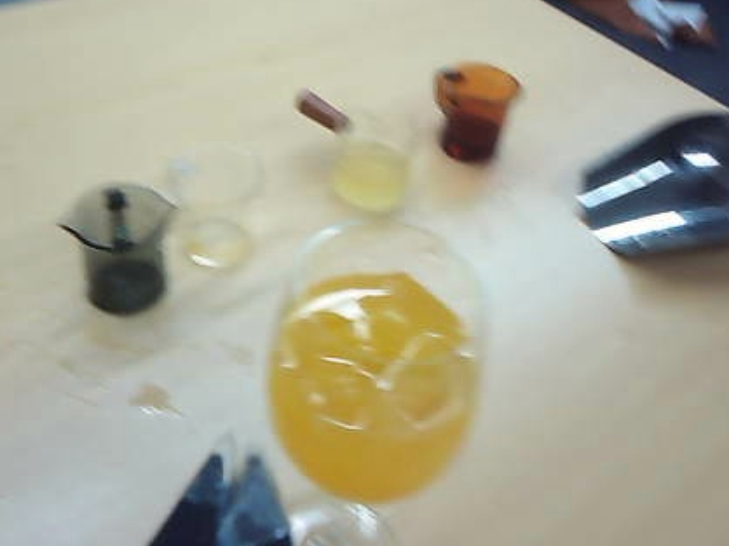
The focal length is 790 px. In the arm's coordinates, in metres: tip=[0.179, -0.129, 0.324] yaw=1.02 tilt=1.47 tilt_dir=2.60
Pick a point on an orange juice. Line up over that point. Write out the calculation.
Orange juice: at (372, 377)
Going straight down, the gripper lands: below the picture
Offset right in the picture ≈ 0.032 m
Offset up in the picture ≈ 0.120 m
Picture right, in the arm's axes = (cos(yaw), sin(yaw)) = (cos(1.02), sin(1.02)) = (0.523, 0.852)
Picture up, in the arm's axes = (-sin(yaw), cos(yaw)) = (-0.852, 0.523)
Move = offset right × picture right + offset up × picture up = 0.032 × (0.523, 0.852) + 0.120 × (-0.852, 0.523) = (-0.086, 0.090) m
Target = tip + move = (0.179, -0.129) + (-0.086, 0.090) = (0.093, -0.039) m
Length of the move = √((-0.086)² + 0.090²) = 0.124 m
Lined up before moving (within 0.02 m)? 0.124 ≥ 0.02, so no
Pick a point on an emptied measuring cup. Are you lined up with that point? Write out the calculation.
Emptied measuring cup: at (121, 220)
Going straight down, the gripper lands: below the picture
Offset right in the picture ≈ -0.110 m
Offset up in the picture ≈ 0.338 m
Picture right, in the arm's axes = (cos(yaw), sin(yaw)) = (cos(1.02), sin(1.02)) = (0.523, 0.852)
Picture up, in the arm's axes = (-sin(yaw), cos(yaw)) = (-0.852, 0.523)
Move = offset right × picture right + offset up × picture up = -0.110 × (0.523, 0.852) + 0.338 × (-0.852, 0.523) = (-0.346, 0.083) m
Target = tip + move = (0.179, -0.129) + (-0.346, 0.083) = (-0.167, -0.046) m
Length of the move = √((-0.346)² + 0.083²) = 0.356 m
Lined up (within 0.02 m)? 0.356 ≥ 0.02, so no
